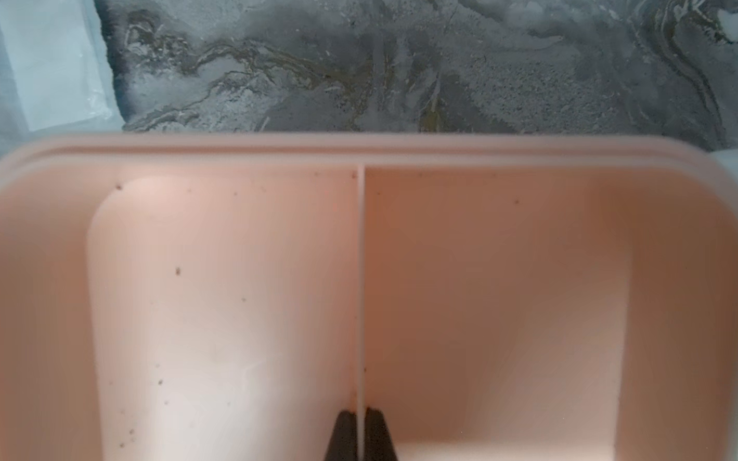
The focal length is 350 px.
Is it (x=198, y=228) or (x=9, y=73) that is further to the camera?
(x=9, y=73)

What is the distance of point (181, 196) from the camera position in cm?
10.1

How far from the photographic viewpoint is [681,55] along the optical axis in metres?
0.22

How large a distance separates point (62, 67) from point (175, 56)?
67 millimetres

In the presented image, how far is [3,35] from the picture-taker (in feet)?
0.68

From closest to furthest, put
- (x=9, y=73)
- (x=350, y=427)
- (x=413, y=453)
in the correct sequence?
(x=350, y=427) → (x=413, y=453) → (x=9, y=73)

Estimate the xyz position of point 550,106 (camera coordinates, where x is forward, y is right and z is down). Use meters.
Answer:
(0.223, 0.115, -0.073)

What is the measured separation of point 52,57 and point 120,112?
48 millimetres

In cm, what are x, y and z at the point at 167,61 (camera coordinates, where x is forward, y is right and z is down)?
(21.5, -12.4, -9.7)

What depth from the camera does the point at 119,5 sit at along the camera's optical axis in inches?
8.35

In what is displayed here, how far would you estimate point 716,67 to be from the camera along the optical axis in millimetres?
224

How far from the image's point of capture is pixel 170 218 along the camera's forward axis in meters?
0.10

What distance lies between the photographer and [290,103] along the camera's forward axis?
219 mm

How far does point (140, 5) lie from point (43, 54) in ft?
0.21

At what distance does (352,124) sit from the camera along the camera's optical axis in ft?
0.72

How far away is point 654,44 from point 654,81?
0.070 ft

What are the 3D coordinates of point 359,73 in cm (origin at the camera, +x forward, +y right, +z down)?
(21.9, -0.6, -9.1)

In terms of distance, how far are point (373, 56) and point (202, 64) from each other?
4.14 inches

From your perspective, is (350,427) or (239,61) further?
(239,61)

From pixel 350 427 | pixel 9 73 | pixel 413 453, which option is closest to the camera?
pixel 350 427

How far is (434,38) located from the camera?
0.22 meters

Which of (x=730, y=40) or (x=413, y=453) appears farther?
(x=730, y=40)

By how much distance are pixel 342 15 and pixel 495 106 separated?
0.355 feet
